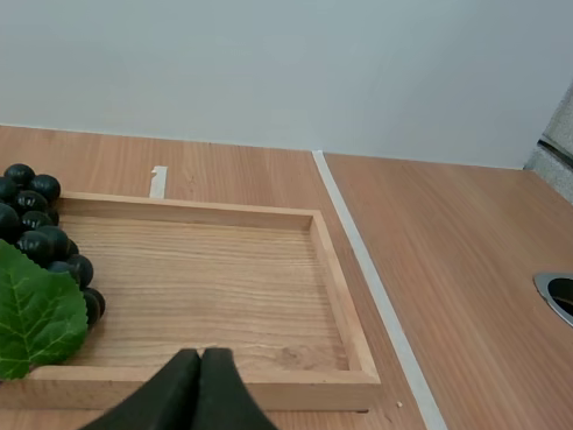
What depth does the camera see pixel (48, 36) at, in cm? 40.0 centimetres, roughly.
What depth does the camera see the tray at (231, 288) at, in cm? 29.2 centimetres, roughly.
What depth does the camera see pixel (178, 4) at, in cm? 40.3 centimetres, roughly.
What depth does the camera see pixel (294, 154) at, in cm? 49.1 centimetres, roughly.
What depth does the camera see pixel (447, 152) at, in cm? 53.4 centimetres, roughly.
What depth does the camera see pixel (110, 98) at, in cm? 43.9 centimetres, roughly.
